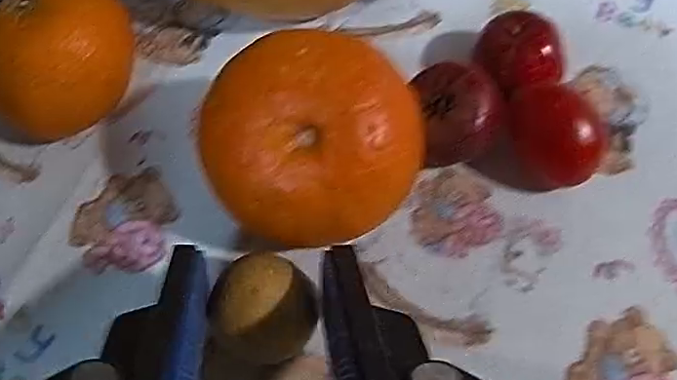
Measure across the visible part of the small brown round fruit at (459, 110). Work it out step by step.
True span ≈ 2.5 cm
Edge pixels: (451, 62), (469, 161)
Span in pixels = √((469 − 451)² + (161 − 62)²) = 101 px
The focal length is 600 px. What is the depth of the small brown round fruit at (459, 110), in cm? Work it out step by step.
Distance = focal length × true span / span in pixels = 600 × 2.5 / 101 = 14.9 cm
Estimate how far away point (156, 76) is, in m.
0.187
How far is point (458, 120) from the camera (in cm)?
13.6
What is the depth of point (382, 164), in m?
0.119
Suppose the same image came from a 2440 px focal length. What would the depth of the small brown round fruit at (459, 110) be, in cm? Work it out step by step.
Distance = focal length × true span / span in pixels = 2440 × 2.5 / 101 = 60.4 cm
